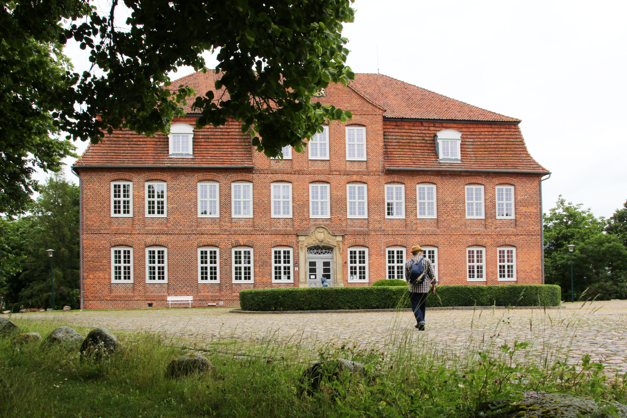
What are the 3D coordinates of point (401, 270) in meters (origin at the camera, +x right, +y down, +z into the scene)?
(4.45, 3.14, 27.42)

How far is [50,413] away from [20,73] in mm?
6527

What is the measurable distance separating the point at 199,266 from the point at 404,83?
16.3 metres

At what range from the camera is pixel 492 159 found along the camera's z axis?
93.2ft

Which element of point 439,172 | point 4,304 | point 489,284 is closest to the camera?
point 489,284

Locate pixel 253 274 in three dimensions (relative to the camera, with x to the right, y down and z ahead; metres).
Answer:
(-2.95, 3.22, 26.59)

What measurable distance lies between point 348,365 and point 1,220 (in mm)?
30956

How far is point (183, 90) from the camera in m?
9.00

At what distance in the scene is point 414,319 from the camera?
13.5m

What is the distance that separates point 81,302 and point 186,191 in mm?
7133

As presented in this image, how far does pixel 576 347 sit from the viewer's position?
8430mm

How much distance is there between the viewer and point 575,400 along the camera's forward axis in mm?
3189

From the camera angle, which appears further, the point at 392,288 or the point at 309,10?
the point at 392,288

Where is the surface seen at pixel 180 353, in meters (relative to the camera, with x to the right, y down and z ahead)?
(-1.80, 1.94, 7.28)

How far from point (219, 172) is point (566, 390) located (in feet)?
78.5

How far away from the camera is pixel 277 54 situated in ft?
20.6

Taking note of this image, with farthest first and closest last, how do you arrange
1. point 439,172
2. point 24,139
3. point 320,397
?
point 439,172, point 24,139, point 320,397

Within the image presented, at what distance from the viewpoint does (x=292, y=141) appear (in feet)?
23.5

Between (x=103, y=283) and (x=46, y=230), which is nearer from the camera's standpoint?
(x=103, y=283)

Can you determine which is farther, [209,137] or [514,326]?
[209,137]

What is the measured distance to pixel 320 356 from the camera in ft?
16.8

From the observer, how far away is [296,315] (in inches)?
701

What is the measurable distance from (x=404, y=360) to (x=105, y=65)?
20.9 feet
